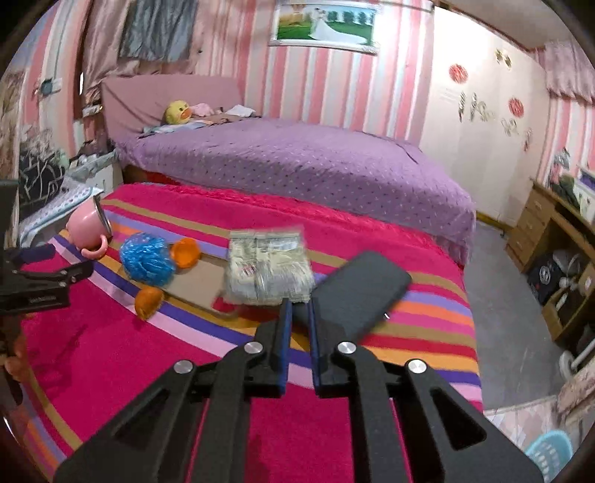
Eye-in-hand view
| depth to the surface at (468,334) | 213 mm |
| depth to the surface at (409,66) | 1797 mm |
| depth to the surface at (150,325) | 191 mm |
